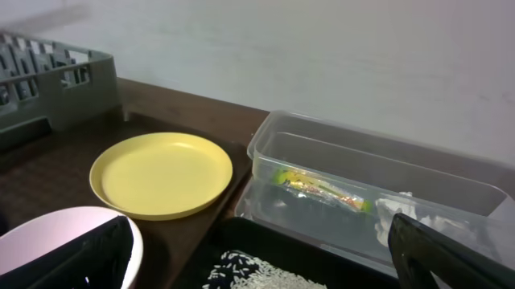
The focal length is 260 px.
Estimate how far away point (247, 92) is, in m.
0.63
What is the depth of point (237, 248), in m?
0.28
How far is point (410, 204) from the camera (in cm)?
31.9
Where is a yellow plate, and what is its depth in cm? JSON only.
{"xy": [162, 173], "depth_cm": 37.5}
